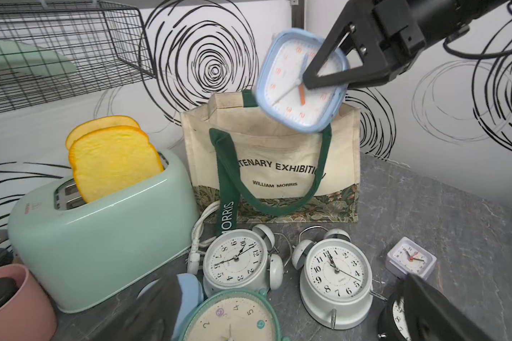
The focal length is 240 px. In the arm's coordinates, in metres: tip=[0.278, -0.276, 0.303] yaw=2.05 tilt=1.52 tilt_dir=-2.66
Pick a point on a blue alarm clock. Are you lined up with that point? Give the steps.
Blue alarm clock: at (285, 93)
Where the gripper would land, going straight down: below the picture
Error right in the picture ~ -0.005 m
Error up in the picture ~ 0.170 m
Picture right, in the arm's axes = (cos(yaw), sin(yaw)) = (cos(2.05), sin(2.05)) = (-0.461, 0.887)
Picture up, in the arm's axes = (-sin(yaw), cos(yaw)) = (-0.887, -0.461)
Move = error right * picture right + error up * picture up = -0.005 * (-0.461, 0.887) + 0.170 * (-0.887, -0.461) = (-0.148, -0.083) m
New position = tip + move = (0.278, -0.276) + (-0.148, -0.083) = (0.130, -0.359) m
Distance to move = sqrt((-0.148)**2 + (-0.083)**2) = 0.170 m
Lined up (within 0.02 m)? 0.170 >= 0.02, so no
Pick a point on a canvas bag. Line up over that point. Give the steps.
Canvas bag: at (341, 159)
Where the gripper would land, going straight down: below the picture
Error right in the picture ~ 0.086 m
Error up in the picture ~ 0.305 m
Picture right, in the arm's axes = (cos(yaw), sin(yaw)) = (cos(2.05), sin(2.05)) = (-0.461, 0.887)
Picture up, in the arm's axes = (-sin(yaw), cos(yaw)) = (-0.887, -0.461)
Move = error right * picture right + error up * picture up = 0.086 * (-0.461, 0.887) + 0.305 * (-0.887, -0.461) = (-0.310, -0.064) m
New position = tip + move = (0.278, -0.276) + (-0.310, -0.064) = (-0.032, -0.340) m
Distance to move = sqrt((-0.310)**2 + (-0.064)**2) = 0.317 m
Lined up to begin with (within 0.02 m)? 0.317 >= 0.02, so no
